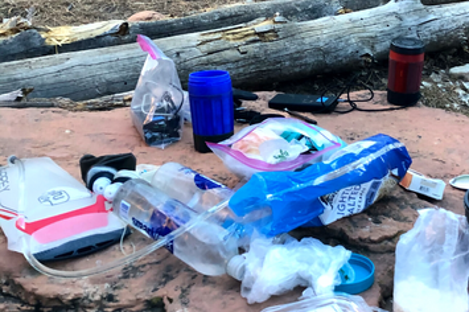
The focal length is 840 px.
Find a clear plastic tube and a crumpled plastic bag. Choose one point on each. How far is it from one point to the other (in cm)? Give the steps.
Clear plastic tube: at (108, 265), depth ≈ 136.9 cm
Crumpled plastic bag: at (275, 147), depth ≈ 160.1 cm
Offset across the image ≈ 33.1 cm
Depth offset = 160.1 - 136.9 = 23.2 cm
Straight-line distance = √(offset across the image² + depth offset²) = √(33.1² + 23.2²) = 40.4 cm
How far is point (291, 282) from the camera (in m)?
1.297
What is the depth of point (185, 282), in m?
1.343
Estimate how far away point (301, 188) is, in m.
1.408
